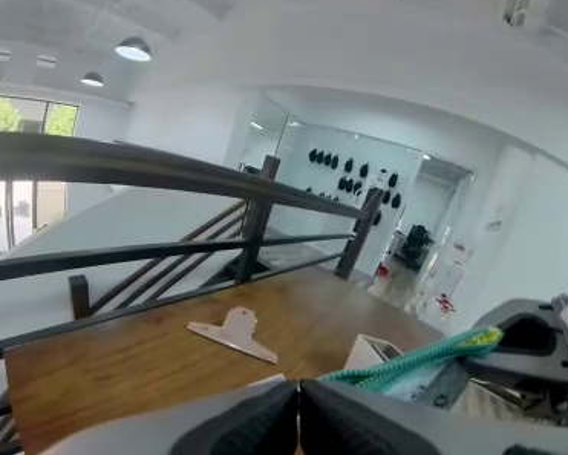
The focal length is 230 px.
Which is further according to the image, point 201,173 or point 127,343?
point 201,173

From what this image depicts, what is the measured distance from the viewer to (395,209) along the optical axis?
3.732 m

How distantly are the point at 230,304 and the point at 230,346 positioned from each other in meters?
0.144

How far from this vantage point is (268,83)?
2.796 m

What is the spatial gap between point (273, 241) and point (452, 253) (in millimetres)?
2770

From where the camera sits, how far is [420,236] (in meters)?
5.299

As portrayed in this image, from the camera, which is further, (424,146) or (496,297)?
(424,146)

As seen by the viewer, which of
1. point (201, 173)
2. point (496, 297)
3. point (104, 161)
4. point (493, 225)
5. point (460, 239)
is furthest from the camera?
point (460, 239)

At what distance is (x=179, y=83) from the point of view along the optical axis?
3886mm

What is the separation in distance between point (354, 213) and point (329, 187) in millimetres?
2802

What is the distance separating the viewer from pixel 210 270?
100.78 inches

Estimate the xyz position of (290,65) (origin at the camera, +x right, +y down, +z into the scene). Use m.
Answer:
(0.058, -2.022, 2.636)

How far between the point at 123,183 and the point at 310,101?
14.266 ft

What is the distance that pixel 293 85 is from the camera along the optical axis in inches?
102.49

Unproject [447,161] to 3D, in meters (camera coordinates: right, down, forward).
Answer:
(2.537, -1.120, 3.150)

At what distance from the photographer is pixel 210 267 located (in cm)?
256.8

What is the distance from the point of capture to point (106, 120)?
15.755 feet

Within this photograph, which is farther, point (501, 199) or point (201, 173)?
point (501, 199)

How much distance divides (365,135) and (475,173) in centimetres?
199.6

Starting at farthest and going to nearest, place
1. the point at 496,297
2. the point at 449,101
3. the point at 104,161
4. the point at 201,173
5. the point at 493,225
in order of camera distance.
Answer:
the point at 493,225 > the point at 449,101 > the point at 496,297 > the point at 201,173 > the point at 104,161

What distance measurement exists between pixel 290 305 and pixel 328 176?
13.506 ft

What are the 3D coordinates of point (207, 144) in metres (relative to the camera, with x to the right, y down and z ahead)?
(-1.238, -1.366, 3.661)

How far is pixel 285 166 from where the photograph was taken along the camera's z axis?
15.953 feet
